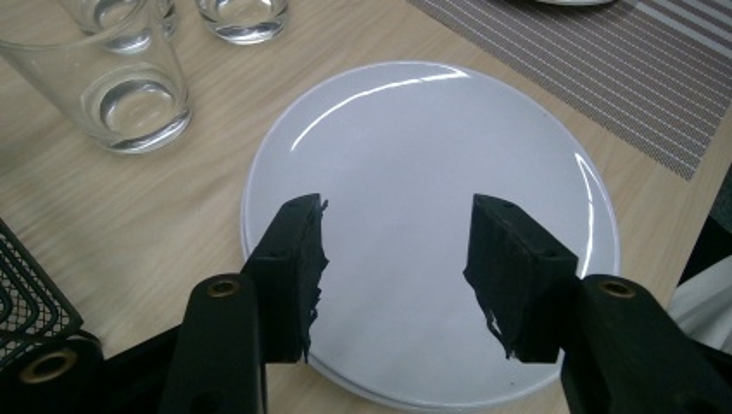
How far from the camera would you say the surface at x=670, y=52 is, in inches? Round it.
12
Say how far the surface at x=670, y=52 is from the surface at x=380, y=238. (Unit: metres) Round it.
0.31
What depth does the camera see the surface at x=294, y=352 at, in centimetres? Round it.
8
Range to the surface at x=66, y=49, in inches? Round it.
6
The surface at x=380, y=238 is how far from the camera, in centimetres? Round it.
21
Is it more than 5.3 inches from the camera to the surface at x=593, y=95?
yep
